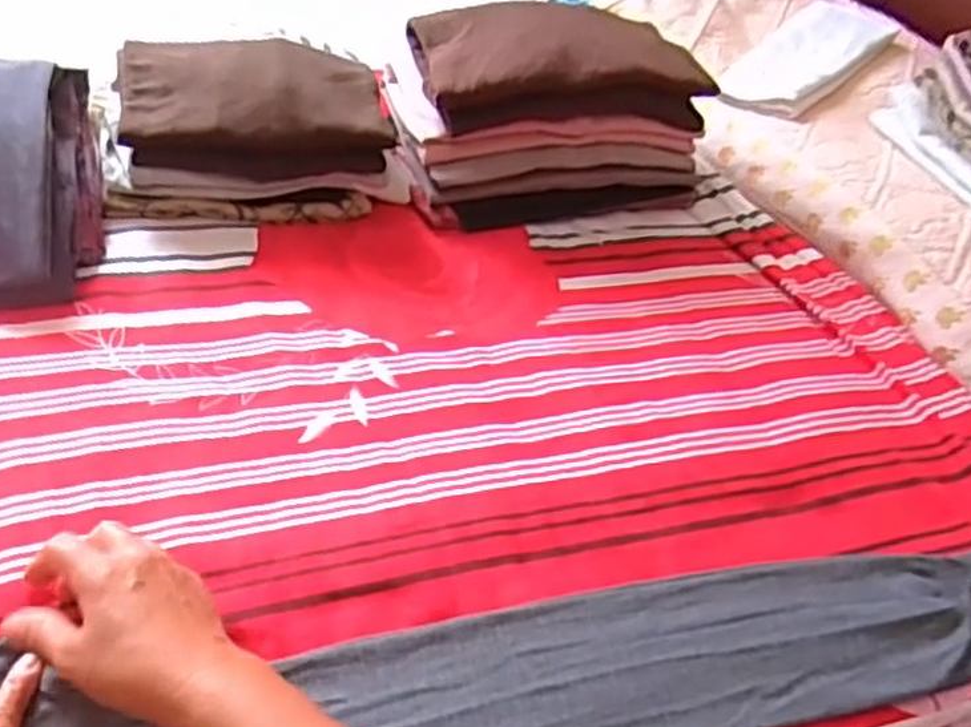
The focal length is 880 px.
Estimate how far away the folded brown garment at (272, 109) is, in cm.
78.6
